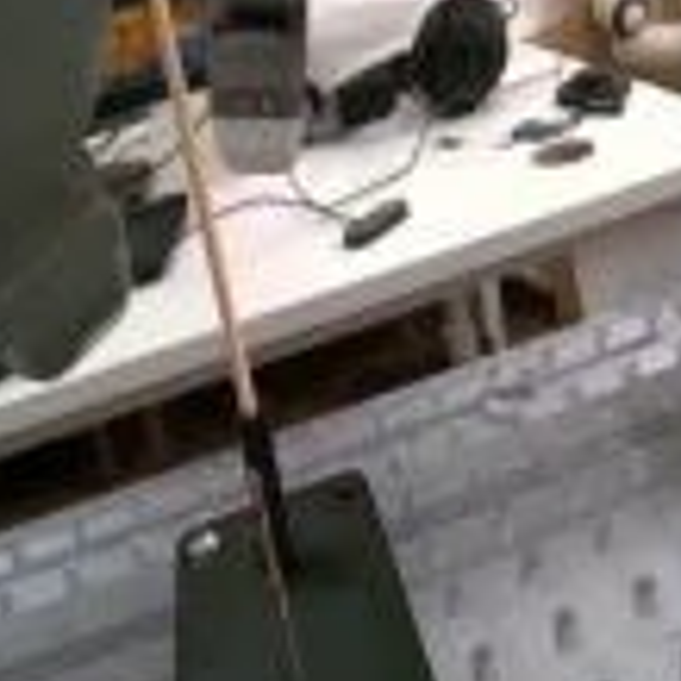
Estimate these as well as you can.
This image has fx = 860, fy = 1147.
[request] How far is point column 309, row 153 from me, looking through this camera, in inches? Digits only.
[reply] 37.8
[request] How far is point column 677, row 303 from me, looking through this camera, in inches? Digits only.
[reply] 14.7
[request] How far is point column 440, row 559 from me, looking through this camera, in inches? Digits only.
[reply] 11.1
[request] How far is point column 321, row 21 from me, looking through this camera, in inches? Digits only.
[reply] 38.8
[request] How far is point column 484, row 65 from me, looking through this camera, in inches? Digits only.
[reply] 36.0
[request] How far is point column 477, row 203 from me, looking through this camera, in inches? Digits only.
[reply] 28.3
